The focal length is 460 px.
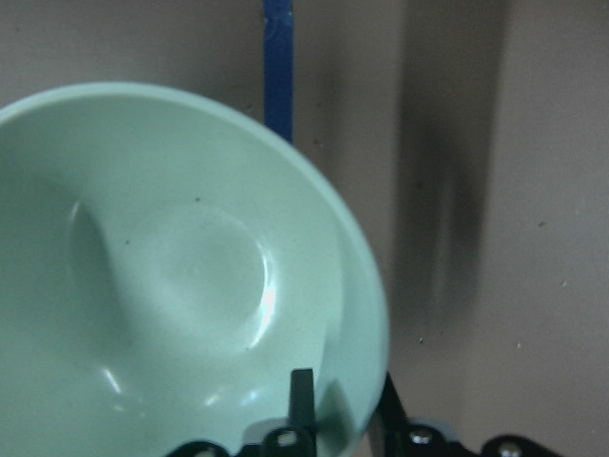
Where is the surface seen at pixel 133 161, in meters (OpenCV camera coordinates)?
(-0.054, -0.021, 0.146)

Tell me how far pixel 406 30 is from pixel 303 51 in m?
0.034

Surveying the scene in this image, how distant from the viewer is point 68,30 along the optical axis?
0.514 feet

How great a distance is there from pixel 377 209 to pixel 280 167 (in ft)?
0.155

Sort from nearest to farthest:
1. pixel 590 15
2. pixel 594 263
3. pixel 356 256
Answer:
pixel 356 256
pixel 590 15
pixel 594 263

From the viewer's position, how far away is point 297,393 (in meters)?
0.140

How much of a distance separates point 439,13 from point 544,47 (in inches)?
1.42

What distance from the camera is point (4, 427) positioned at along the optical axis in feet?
0.475

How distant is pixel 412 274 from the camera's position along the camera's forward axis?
6.74 inches

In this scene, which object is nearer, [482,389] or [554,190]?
[554,190]

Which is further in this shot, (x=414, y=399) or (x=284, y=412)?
(x=414, y=399)

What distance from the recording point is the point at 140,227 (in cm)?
16.7

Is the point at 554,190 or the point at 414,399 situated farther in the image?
the point at 414,399

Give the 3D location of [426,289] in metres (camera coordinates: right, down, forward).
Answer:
(0.045, 0.023, 0.173)

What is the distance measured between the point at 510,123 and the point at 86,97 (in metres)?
0.130

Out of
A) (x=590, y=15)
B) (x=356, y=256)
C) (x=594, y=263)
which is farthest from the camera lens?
(x=594, y=263)

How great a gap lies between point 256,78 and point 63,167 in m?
0.067

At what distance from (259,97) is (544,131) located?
0.097 m

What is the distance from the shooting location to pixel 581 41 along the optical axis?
0.148 metres

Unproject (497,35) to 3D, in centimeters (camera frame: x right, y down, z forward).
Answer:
(6.2, -6.2, 14.9)

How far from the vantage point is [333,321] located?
15.4cm

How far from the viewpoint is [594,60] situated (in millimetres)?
149

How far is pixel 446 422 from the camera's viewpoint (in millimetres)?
188
